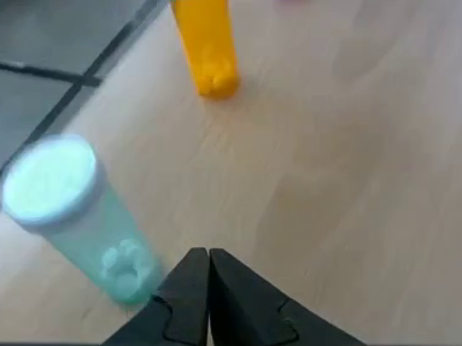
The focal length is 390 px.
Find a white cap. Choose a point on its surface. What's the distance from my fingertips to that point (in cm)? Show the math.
Where the fingertips would meet: at (214, 268), depth ≈ 11.0 cm
White cap: at (53, 180), depth ≈ 9.8 cm
Forward = object depth - fingertip depth = 9.8 - 11.0 = -1.2 cm
Right of the fingertips ≈ -4.1 cm
Down from the fingertips ≈ -2.4 cm
Straight-line distance = √(forward² + right² + down²) = √((-1.2)² + (-4.1)² + (-2.4)²) = 4.9 cm
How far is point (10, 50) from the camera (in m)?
2.317
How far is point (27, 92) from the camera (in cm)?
202.6
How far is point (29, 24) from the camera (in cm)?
243.1
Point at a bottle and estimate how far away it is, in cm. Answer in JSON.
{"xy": [202, 50], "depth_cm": 17.1}
